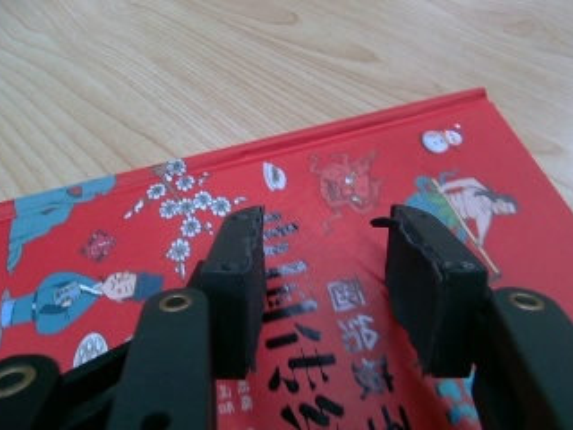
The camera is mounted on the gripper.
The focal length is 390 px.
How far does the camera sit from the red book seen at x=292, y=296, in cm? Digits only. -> 11.0
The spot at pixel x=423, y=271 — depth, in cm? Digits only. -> 7.4
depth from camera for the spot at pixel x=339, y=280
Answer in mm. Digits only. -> 111
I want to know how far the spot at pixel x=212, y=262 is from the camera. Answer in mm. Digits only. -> 71
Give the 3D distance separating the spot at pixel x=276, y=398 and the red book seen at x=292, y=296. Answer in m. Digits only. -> 0.027
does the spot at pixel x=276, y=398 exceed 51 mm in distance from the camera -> yes
